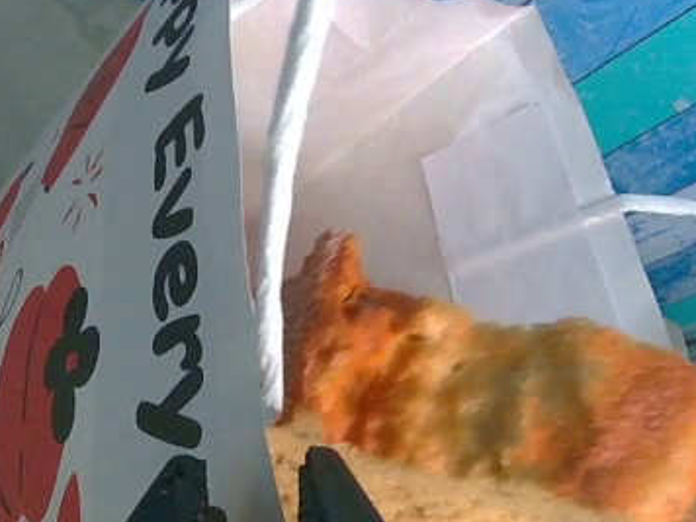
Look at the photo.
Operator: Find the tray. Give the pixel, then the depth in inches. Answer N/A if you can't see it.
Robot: N/A
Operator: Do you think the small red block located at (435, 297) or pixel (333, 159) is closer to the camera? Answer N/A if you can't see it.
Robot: N/A
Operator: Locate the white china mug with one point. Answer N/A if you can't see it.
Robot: N/A
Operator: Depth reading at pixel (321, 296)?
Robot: 4.5 inches, roughly.
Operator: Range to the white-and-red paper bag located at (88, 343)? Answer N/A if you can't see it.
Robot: I'd say 5.8 inches.
